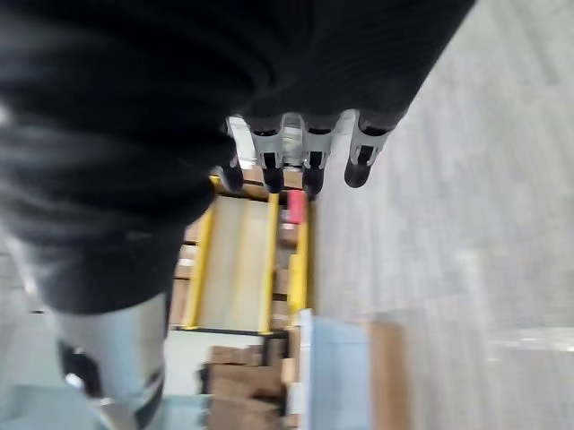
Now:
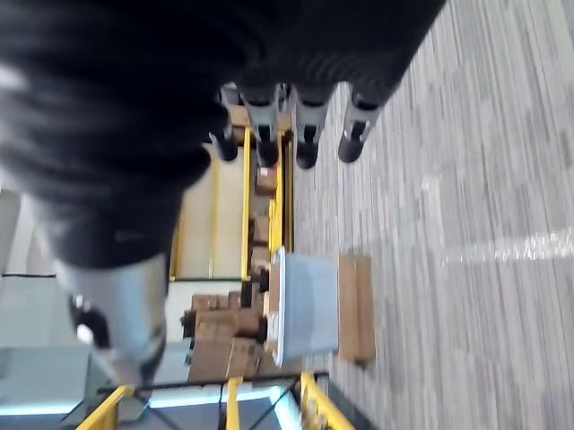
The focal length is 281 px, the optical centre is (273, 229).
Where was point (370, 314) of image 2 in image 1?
[405, 394]
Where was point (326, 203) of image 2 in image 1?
[353, 262]
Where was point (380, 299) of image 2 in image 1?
[416, 378]
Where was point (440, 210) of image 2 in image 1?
[483, 286]
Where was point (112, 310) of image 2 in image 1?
on the gripper
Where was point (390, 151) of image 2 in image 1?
[422, 218]
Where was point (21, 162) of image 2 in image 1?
on the gripper
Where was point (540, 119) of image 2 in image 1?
out of view
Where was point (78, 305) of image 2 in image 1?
on the gripper
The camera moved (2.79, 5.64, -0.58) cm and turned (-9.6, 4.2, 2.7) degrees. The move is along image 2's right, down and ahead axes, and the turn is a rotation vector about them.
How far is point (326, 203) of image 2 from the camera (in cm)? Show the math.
Match in image 1: (353, 262)
Lens distortion: small
With the camera's turn undone = (353, 262) rotated by (9.6, -4.2, -2.7) degrees = (331, 211)
Shift in y = 211 - 203 = 8 px, too small to triangulate
Estimated depth: about 189.3 cm
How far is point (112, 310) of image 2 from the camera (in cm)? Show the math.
Match in image 1: it moves with the camera, so can't triangulate
Estimated depth: about 8.5 cm
